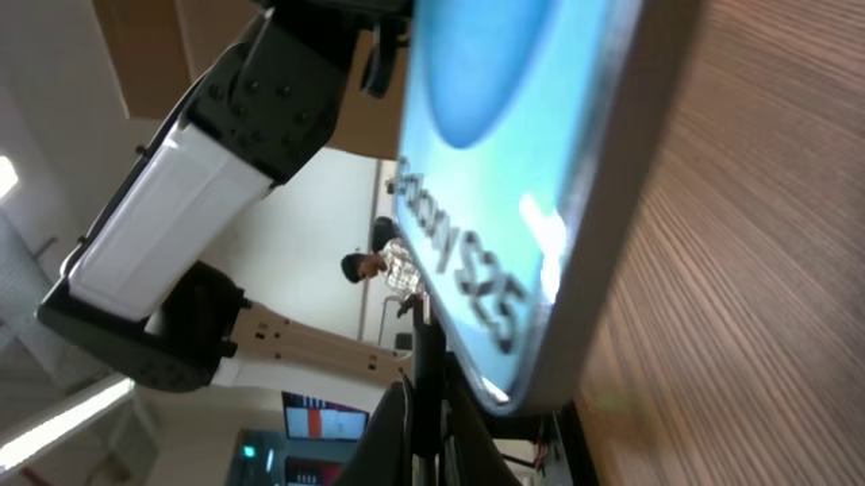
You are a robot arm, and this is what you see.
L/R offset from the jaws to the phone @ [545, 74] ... right by 1 cm
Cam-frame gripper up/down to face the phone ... up
